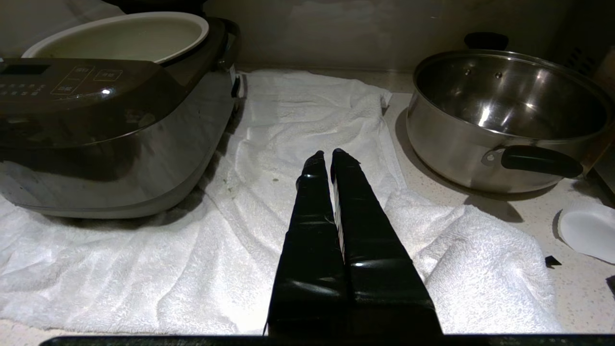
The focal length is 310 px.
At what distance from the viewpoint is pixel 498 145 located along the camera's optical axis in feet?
1.295

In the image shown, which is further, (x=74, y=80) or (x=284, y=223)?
(x=284, y=223)

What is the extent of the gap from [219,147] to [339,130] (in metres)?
0.208

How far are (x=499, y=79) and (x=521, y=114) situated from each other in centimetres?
7.1

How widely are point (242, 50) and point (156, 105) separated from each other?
16.59 inches

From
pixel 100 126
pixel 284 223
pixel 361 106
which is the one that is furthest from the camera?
pixel 361 106

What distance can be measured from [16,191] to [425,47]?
704mm

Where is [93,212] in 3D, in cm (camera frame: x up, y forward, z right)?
(-4.4, 35.3, -24.9)

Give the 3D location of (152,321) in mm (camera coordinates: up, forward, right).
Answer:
(-150, 312, -161)

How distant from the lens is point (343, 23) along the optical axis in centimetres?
62.5

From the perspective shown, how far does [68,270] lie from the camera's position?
0.353 m

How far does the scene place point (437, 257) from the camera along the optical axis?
335 millimetres

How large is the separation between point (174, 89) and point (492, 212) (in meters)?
0.454

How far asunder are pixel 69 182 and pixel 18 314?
147mm

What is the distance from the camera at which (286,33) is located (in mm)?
648

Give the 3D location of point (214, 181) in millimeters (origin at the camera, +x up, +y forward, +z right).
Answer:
(-12, 443, -137)

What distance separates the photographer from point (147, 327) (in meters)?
0.307

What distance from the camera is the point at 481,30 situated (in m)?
0.610

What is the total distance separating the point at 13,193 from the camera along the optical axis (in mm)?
346

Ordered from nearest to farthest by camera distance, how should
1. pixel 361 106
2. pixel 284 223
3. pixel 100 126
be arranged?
pixel 100 126, pixel 284 223, pixel 361 106

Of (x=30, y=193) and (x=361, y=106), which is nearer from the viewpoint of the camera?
(x=30, y=193)

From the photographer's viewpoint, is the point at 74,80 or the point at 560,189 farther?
the point at 560,189

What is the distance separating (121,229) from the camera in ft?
1.282
